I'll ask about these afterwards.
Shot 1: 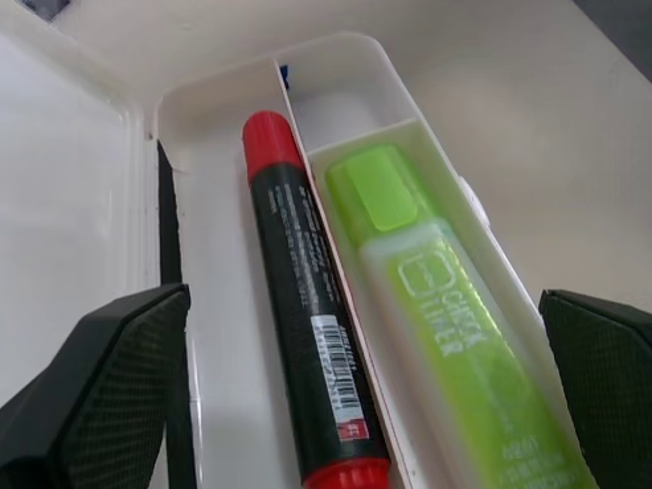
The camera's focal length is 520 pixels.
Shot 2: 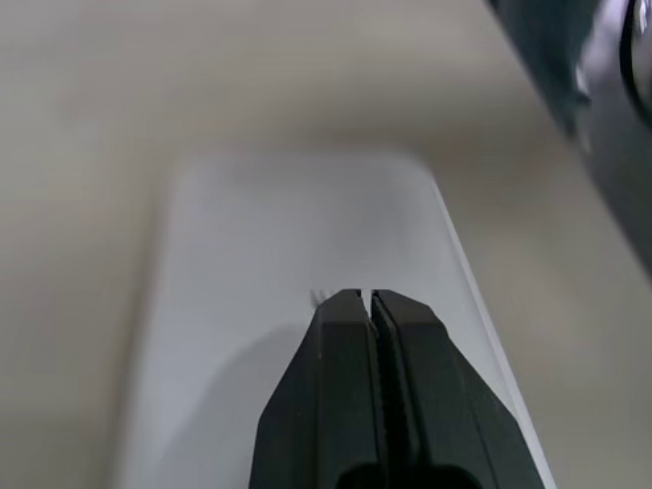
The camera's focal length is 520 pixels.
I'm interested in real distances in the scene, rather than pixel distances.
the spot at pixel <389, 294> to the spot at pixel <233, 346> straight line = 4.3 centimetres
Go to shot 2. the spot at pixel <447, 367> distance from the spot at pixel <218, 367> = 6.1 centimetres
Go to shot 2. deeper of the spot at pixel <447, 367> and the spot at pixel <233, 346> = The spot at pixel <233, 346>
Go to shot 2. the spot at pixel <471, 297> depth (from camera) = 13.6 centimetres
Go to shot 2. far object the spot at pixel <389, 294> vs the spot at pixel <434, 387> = The spot at pixel <389, 294>
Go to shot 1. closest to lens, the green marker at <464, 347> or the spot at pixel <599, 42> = The green marker at <464, 347>
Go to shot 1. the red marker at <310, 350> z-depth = 11.7 centimetres
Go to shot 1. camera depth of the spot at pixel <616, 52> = 19.6 centimetres
